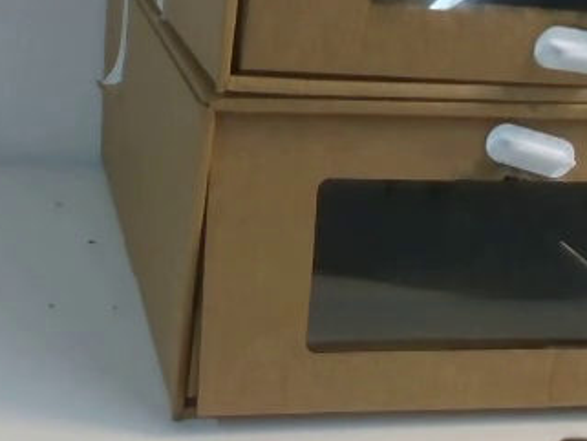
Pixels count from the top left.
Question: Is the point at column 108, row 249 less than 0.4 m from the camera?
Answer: Nope.

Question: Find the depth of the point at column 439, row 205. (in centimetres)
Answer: That's 42.3 cm.

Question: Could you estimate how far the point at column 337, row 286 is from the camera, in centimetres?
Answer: The camera is 42.6 cm from the point at column 337, row 286.

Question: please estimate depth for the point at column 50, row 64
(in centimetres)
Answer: Its depth is about 64.6 cm.

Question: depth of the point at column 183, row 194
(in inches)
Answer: About 16.6 in from the camera.

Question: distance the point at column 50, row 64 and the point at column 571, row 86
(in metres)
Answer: I get 0.339 m.

